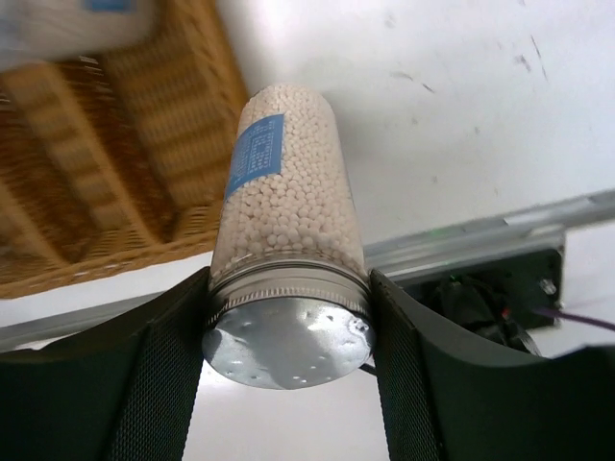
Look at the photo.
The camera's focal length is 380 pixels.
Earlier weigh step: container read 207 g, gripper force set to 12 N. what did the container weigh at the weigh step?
It read 207 g.
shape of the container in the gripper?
Cylindrical
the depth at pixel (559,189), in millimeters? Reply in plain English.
325 millimetres.
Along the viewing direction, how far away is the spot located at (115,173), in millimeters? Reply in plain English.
Somewhere near 262 millimetres.
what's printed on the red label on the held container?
The label is blue, not red.
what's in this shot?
A gripper with black fingers holds a clear container of small pale beads with a silver lid, over a white surface next to a brown slotted tray.
